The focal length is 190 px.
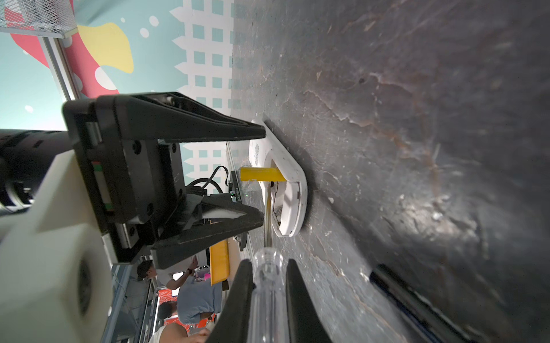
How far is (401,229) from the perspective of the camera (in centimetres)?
7.6

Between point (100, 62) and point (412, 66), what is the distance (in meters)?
0.692

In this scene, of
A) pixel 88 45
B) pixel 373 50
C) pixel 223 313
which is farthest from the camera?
pixel 88 45

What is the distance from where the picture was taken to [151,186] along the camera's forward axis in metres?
0.130

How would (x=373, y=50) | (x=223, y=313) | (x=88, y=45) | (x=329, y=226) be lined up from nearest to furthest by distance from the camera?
(x=223, y=313) < (x=373, y=50) < (x=329, y=226) < (x=88, y=45)

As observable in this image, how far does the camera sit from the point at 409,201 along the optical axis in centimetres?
7.2

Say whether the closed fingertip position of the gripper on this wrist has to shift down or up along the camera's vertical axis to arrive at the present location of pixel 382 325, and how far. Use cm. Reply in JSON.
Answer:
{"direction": "down", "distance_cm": 1.7}

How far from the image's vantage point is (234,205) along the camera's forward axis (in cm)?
17.0

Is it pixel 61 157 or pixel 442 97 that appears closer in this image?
pixel 442 97

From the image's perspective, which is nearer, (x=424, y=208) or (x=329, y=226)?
(x=424, y=208)

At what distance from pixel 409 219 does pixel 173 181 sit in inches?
6.24

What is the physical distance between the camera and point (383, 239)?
0.083m

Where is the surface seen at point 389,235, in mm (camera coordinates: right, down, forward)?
(50, 28, 80)

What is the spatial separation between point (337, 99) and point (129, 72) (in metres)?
0.633

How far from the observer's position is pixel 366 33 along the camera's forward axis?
8.8cm

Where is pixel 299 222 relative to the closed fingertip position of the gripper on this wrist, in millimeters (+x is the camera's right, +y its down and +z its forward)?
(23, -10, 48)

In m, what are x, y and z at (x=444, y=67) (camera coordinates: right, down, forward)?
(0.055, -0.028, 0.060)

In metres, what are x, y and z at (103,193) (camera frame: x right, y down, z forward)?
(-0.096, 0.016, 0.111)

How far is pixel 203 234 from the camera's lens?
13.8 cm

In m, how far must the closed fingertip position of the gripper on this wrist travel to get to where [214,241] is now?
0.060

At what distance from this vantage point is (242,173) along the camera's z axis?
152mm

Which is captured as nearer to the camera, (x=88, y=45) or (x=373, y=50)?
(x=373, y=50)

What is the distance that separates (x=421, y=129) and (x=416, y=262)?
45 mm

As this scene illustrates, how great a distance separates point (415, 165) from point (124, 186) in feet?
0.465

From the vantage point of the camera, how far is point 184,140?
0.112 meters

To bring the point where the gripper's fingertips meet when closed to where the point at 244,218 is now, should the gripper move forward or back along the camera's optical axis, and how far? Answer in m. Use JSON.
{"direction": "forward", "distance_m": 0.059}

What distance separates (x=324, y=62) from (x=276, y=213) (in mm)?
122
